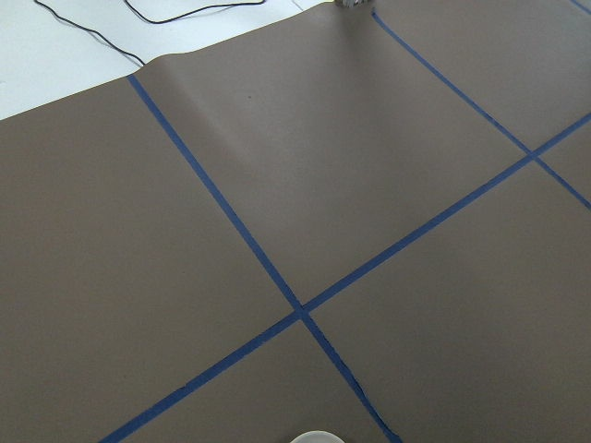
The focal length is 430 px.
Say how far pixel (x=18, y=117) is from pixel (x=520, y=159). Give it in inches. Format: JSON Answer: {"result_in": 25.7}
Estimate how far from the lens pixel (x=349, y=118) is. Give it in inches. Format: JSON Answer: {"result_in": 23.2}
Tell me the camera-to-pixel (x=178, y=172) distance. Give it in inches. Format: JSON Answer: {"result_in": 20.2}
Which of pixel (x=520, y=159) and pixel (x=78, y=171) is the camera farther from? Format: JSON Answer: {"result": "pixel (x=520, y=159)"}
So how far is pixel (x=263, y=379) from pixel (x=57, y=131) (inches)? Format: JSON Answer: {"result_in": 15.2}
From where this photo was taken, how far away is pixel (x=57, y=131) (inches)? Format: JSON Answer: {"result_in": 20.6}
